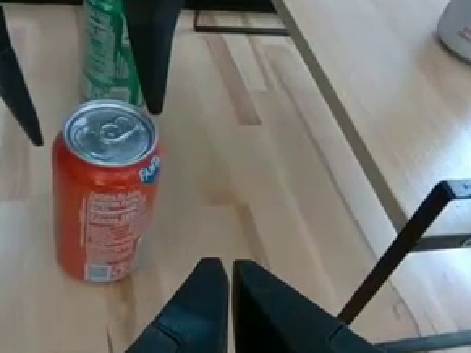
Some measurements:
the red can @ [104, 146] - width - 6 cm
